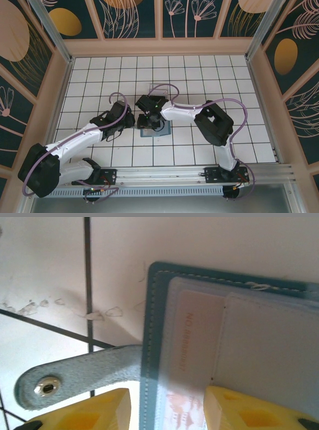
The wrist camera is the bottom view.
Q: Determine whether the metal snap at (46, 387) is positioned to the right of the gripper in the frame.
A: no
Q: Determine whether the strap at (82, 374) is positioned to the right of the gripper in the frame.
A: no
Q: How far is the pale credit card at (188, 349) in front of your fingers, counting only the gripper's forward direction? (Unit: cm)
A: The pale credit card at (188, 349) is 0.9 centimeters ahead.
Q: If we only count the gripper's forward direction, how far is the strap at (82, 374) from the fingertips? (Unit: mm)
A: It's 9 millimeters.
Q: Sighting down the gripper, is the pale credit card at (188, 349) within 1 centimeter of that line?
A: no
